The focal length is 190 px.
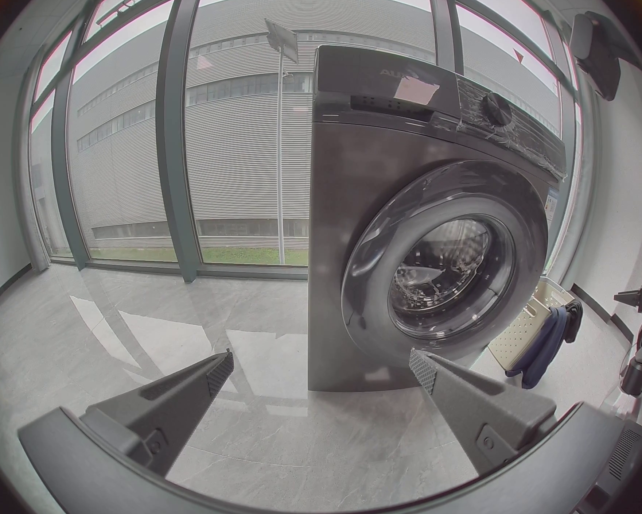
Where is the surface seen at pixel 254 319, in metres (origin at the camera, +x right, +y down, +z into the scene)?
(-0.316, 0.297, 0.852)

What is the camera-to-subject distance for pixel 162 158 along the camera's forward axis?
731mm

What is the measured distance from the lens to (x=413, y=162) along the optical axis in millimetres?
248

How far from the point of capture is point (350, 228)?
299mm

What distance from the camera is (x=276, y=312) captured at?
905 millimetres

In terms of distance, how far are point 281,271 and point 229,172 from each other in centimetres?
65.5

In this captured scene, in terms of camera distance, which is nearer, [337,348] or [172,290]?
[337,348]

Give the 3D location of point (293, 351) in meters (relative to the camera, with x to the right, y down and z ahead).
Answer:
(-0.108, 0.377, 0.706)

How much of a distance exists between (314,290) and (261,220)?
32.82 inches

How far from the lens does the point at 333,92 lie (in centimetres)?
20.0

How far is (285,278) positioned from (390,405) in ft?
2.89

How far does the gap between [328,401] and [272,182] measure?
102.4cm

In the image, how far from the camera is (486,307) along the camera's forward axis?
385 millimetres

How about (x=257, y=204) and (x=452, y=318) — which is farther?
(x=257, y=204)

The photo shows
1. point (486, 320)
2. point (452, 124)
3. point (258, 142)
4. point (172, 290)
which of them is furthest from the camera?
point (172, 290)

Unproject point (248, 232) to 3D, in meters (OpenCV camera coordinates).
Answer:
(-0.439, -0.150, 1.095)

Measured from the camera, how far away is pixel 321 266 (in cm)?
33.0

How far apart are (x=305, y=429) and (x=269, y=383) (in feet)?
0.65

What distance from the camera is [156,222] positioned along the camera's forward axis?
3.318 ft

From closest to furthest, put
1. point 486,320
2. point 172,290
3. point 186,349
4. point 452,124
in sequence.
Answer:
point 452,124
point 486,320
point 186,349
point 172,290

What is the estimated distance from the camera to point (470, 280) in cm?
44.0

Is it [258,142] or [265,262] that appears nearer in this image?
[258,142]

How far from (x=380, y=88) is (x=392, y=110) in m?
0.03
